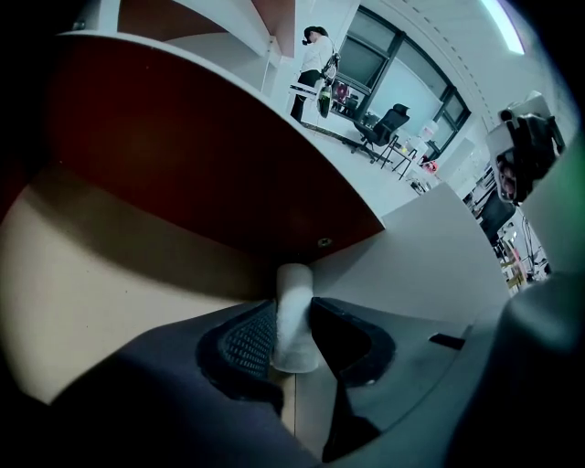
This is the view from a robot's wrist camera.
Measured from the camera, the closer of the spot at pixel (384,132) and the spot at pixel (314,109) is the spot at pixel (384,132).
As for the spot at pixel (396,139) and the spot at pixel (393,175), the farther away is the spot at pixel (393,175).
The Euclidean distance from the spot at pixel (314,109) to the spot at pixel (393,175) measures 1.94 m.
